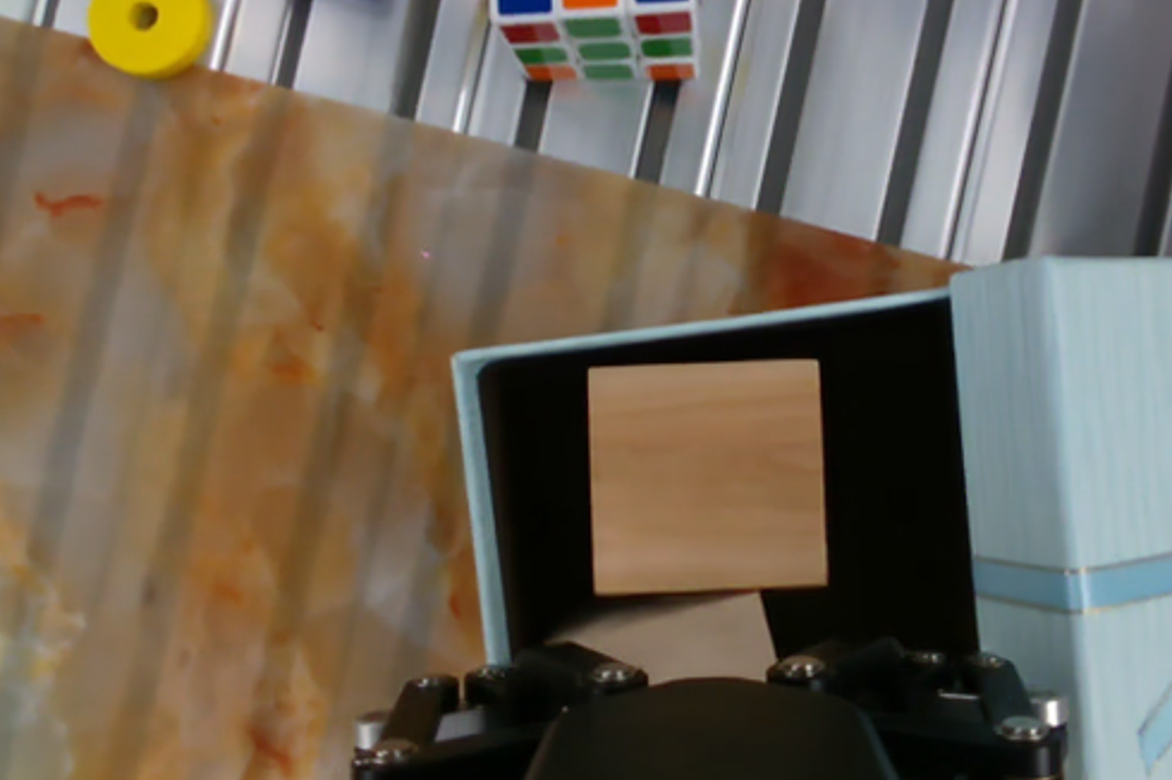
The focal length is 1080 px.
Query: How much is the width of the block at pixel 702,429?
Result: 2.3 in
